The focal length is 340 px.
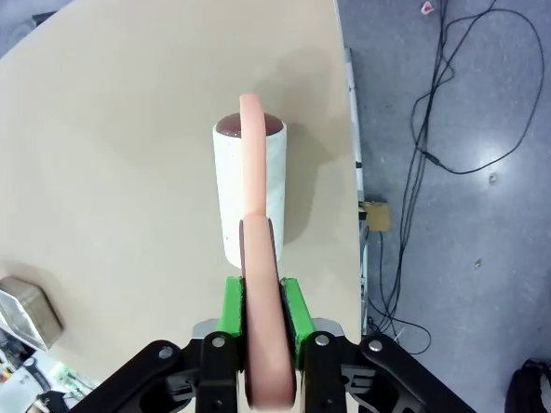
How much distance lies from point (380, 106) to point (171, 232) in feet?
2.87

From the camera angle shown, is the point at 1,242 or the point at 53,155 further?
the point at 1,242

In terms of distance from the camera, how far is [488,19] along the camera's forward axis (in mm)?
771

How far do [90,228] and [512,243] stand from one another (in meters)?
1.26

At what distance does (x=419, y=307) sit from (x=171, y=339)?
111.2cm

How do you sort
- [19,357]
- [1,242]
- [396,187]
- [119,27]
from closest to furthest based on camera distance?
[119,27], [1,242], [396,187], [19,357]

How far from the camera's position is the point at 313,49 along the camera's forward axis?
0.707ft

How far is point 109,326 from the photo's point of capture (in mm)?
433

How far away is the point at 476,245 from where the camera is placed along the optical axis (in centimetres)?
105.2

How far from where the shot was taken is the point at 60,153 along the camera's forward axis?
0.33 m

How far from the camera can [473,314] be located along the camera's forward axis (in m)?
1.15

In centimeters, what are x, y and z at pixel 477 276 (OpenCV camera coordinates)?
(75.9, 25.8, 109.3)

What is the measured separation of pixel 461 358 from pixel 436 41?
128.8cm

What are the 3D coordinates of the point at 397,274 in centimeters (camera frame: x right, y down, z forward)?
(46.3, 25.5, 119.8)

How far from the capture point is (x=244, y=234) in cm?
16.7

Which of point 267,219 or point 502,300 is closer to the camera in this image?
point 267,219

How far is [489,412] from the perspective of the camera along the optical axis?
1.31m

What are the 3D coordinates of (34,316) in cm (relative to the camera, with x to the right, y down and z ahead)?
(-40.1, 18.0, 43.9)

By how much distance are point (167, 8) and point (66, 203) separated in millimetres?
263

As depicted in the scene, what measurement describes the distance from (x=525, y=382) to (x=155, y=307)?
1639mm

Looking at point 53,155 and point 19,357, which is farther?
point 19,357

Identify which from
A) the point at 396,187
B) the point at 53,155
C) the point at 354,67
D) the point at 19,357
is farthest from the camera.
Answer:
the point at 19,357

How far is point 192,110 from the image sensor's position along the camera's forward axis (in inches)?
10.27
